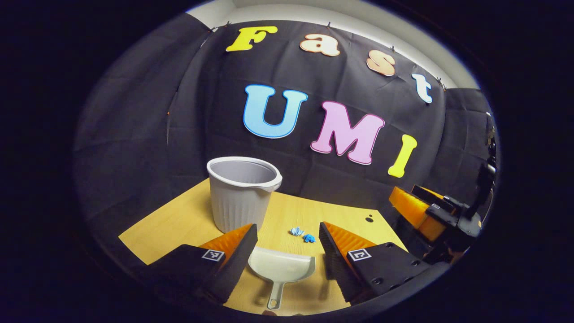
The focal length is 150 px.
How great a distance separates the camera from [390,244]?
2.38 inches

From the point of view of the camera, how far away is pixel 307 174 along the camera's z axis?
2.111ft

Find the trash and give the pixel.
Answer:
(310, 238)

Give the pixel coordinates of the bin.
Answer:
[242, 192]

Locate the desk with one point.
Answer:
[179, 224]

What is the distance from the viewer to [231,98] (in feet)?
1.852

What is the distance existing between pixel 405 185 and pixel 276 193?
2.383 feet

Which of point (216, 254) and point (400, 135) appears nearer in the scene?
point (216, 254)

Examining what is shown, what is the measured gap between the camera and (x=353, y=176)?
621mm

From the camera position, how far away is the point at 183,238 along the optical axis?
0.276m

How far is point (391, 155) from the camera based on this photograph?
22.22 inches

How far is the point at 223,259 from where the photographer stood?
6.0 cm

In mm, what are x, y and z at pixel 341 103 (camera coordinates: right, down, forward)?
(231, -293, 521)

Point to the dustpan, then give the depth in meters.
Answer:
[281, 268], 0.278 meters

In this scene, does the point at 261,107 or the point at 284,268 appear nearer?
the point at 284,268

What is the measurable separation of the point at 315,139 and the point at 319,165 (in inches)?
5.33

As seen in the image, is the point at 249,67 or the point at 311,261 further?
the point at 249,67

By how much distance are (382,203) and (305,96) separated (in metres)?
0.745

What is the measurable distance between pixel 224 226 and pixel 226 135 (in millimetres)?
466

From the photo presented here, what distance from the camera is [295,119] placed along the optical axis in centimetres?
56.7

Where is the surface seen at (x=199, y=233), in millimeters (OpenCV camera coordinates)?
(-257, 233, 322)
